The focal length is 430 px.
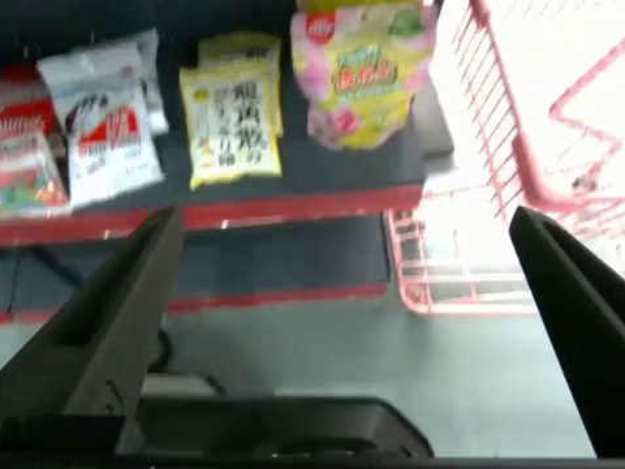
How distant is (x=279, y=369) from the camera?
3.464ft

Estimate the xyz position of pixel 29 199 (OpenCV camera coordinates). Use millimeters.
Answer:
(-406, -49, 598)

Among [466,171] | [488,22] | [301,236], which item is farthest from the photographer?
[466,171]

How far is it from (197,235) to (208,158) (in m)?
0.456

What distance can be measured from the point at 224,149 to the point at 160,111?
0.385 feet

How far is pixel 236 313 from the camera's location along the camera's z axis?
109.0 cm

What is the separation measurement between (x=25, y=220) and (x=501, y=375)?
1.060 metres

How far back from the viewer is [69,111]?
0.607m

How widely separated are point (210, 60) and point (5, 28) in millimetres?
317

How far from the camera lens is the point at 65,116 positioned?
1.987 feet

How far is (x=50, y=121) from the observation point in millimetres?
607

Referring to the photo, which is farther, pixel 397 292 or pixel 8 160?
pixel 397 292

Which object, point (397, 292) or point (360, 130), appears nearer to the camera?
point (360, 130)

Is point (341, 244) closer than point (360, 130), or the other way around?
point (360, 130)

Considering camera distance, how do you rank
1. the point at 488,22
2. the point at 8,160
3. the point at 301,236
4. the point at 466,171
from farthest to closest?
the point at 466,171 → the point at 301,236 → the point at 8,160 → the point at 488,22

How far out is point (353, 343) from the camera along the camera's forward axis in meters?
1.074

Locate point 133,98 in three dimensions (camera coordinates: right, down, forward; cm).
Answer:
(-26.3, -19.9, 61.5)

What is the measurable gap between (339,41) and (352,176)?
20.0cm

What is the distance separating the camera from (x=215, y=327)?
1.079 m

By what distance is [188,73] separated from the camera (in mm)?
635

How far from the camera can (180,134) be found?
2.114 ft

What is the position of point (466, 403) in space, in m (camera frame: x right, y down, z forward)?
(0.376, 0.414, 1.040)

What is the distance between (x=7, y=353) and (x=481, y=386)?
3.896 feet
